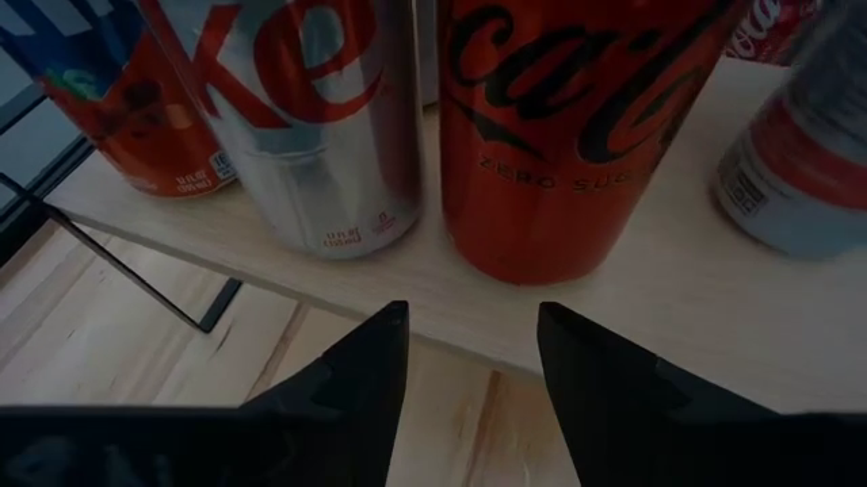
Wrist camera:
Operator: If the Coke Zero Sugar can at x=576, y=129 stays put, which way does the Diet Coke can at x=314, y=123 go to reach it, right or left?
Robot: right
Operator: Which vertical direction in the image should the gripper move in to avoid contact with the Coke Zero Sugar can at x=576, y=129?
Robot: down
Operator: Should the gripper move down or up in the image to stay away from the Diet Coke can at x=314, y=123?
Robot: down
